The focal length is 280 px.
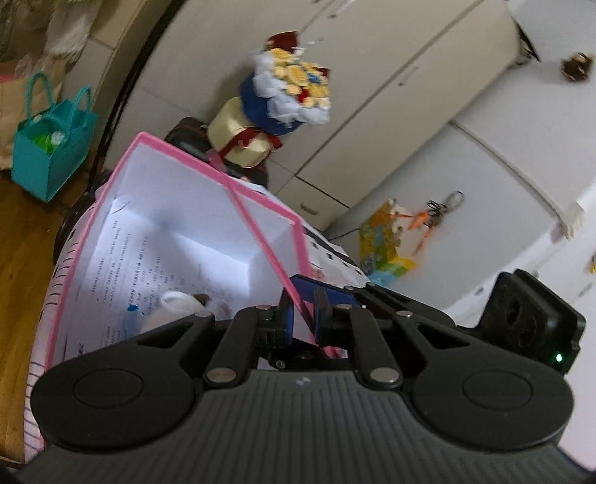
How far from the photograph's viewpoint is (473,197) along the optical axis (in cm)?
85.2

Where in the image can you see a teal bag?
[48,149]

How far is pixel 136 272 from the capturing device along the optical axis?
0.252 metres

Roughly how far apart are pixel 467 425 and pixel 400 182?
1.239 meters

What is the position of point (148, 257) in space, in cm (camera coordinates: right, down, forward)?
(-16.8, 3.1, 27.3)

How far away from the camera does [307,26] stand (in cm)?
70.1

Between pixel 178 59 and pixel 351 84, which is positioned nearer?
pixel 178 59

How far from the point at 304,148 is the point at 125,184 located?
849mm

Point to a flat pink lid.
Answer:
[261, 242]

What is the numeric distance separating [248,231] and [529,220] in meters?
0.827

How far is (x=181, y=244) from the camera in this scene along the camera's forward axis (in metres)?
0.316

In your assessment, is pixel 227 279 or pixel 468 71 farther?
pixel 468 71

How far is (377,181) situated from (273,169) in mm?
478

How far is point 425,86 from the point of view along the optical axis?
89.9 centimetres

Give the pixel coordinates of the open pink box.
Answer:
[112, 194]

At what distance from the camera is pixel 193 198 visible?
288 millimetres

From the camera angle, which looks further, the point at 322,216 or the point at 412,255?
the point at 322,216

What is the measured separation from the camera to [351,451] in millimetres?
37

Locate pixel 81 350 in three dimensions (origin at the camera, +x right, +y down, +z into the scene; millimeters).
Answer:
(-185, 102, 162)

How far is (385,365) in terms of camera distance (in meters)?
0.062
